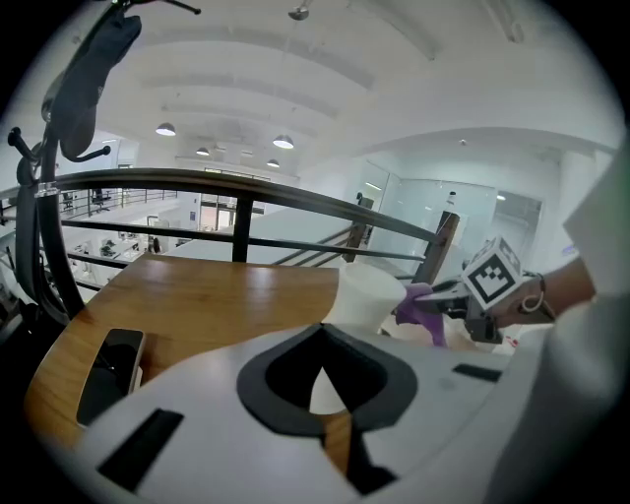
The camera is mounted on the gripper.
Find the distance between the point at (369, 231) and the camera. A rough figure will do. Write numbers in words. Answer: four hundred three centimetres
The point at (220, 314) closer than 10 centimetres to the lens? True or false? Answer: false
Who's closer to the camera, the point at (210, 147) or the point at (338, 236)? Answer: the point at (338, 236)
I'm trying to figure out if the point at (234, 144) or the point at (434, 240) is closer to the camera. Which? Answer: the point at (434, 240)
